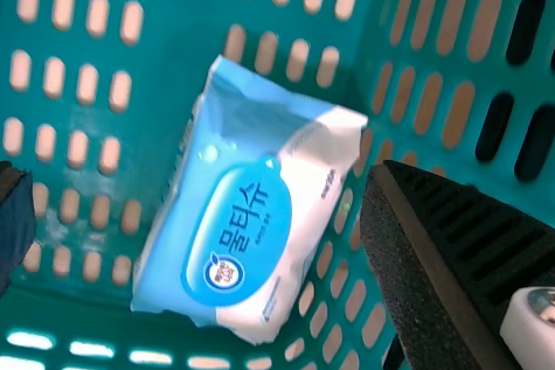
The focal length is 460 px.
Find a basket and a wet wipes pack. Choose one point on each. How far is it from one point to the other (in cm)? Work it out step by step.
Basket: pixel (48, 6), depth: about 23.6 cm
Wet wipes pack: pixel (269, 153), depth: about 21.2 cm
Difference in the image plane: about 13.5 cm
Depth difference = 23.6 - 21.2 = 2.4 cm
Distance = sqrt(difference in the image plane^2 + depth difference^2) = sqrt(13.5^2 + 2.4^2) = 13.7 cm
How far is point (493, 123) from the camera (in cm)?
15.8
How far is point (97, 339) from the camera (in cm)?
26.4
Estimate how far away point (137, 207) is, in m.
0.268
